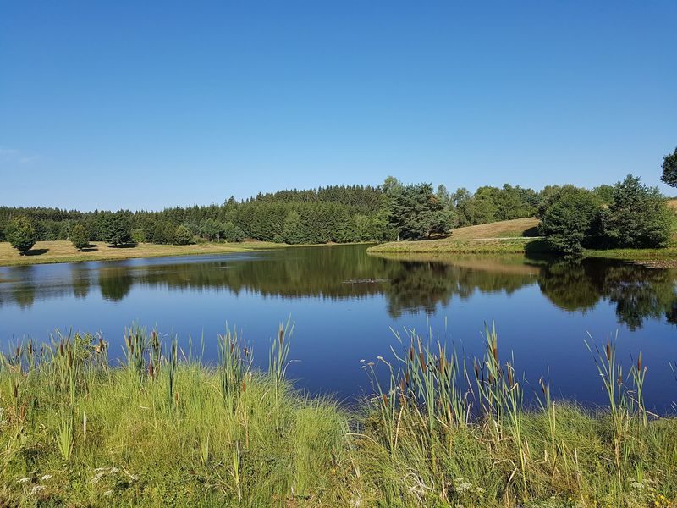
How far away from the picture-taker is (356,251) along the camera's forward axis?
2950 inches

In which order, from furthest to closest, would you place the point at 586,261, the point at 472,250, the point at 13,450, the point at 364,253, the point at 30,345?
1. the point at 364,253
2. the point at 472,250
3. the point at 586,261
4. the point at 30,345
5. the point at 13,450

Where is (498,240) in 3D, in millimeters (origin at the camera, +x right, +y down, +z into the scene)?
(20815, -1712, 57562)

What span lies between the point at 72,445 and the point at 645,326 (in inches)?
679

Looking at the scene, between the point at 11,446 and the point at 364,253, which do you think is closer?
the point at 11,446

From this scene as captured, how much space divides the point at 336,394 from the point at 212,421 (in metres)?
3.86

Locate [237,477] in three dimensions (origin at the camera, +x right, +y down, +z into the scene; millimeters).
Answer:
(-1099, 2432, 4793)

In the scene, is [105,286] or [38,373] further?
[105,286]

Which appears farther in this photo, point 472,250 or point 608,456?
point 472,250

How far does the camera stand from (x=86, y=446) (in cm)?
593

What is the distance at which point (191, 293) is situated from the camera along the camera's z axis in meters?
29.3

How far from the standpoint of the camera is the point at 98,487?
4656 millimetres

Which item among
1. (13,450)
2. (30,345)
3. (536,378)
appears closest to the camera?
(13,450)

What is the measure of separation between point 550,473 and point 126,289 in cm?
3230

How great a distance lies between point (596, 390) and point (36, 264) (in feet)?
246

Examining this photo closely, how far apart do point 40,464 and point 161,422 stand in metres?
1.53

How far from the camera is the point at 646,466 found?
206 inches

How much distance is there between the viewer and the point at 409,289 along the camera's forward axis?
2731 cm

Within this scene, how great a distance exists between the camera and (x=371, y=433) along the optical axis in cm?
669

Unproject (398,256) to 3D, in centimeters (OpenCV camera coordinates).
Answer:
(789, 39, 5834)

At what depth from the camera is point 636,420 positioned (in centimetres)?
668

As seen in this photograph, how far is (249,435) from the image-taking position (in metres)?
6.21

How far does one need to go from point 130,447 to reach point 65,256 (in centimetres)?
7950
